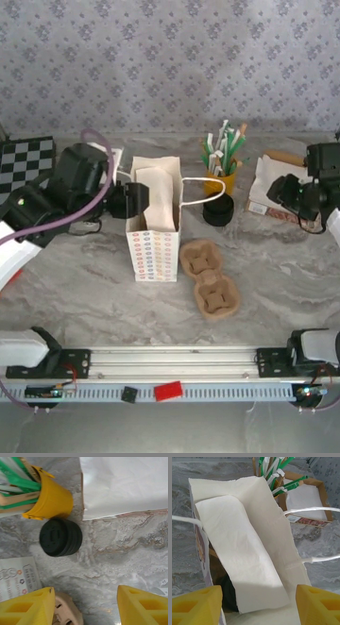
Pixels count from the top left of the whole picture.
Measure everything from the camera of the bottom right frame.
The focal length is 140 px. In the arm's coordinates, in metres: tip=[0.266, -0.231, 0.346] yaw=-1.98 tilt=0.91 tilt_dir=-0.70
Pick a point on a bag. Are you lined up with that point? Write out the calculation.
Bag: pixel (269, 523)
Spot straight below the gripper: (217, 599)
Offset right in the picture ≈ 0.053 m
Offset up in the picture ≈ 0.118 m
Picture right, in the arm's axes = (cos(yaw), sin(yaw)) = (cos(-1.98), sin(-1.98)) = (-0.398, -0.917)
Picture up, in the arm's axes = (-sin(yaw), cos(yaw)) = (0.917, -0.398)
Move = offset right × picture right + offset up × picture up = 0.053 × (-0.398, -0.917) + 0.118 × (0.917, -0.398) = (0.087, -0.096) m
Target = tip + move = (0.266, -0.231) + (0.087, -0.096) = (0.353, -0.327) m
Distance to move = √(0.087² + (-0.096)²) = 0.130 m
Lined up (within 0.02 m)? 0.130 ≥ 0.02, so no
